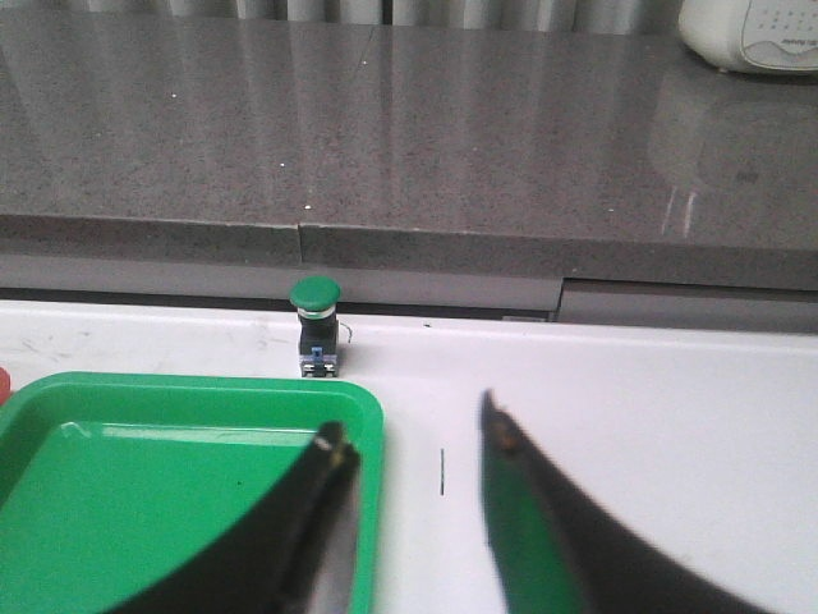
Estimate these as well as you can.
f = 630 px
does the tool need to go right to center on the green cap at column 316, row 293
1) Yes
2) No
2
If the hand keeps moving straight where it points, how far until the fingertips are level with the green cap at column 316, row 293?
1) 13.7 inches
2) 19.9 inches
1
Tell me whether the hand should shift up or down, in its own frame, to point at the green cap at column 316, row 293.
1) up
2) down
2
